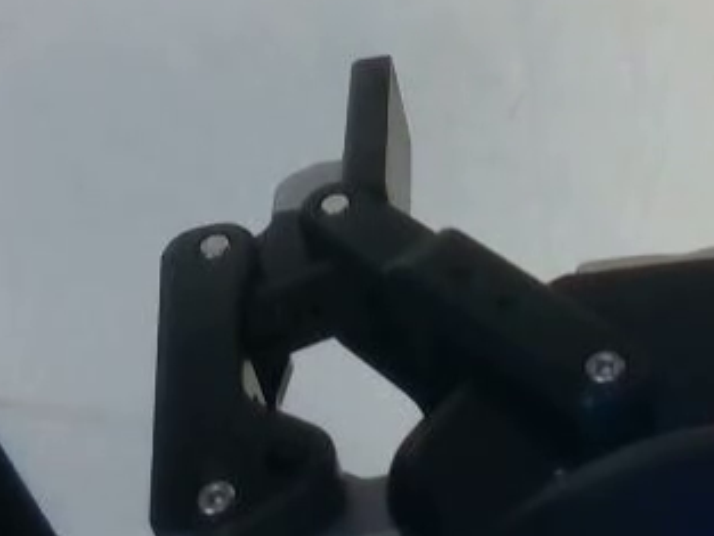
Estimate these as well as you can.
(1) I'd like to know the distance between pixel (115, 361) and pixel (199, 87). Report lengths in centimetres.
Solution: 18.1 cm
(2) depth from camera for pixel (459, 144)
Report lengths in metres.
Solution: 0.581 m
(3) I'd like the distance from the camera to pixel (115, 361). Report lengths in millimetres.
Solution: 695 mm
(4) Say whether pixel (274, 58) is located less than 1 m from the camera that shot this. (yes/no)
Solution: yes
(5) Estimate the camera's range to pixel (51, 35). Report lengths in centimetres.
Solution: 55.6 cm
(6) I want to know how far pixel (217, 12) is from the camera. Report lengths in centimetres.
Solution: 54.2 cm
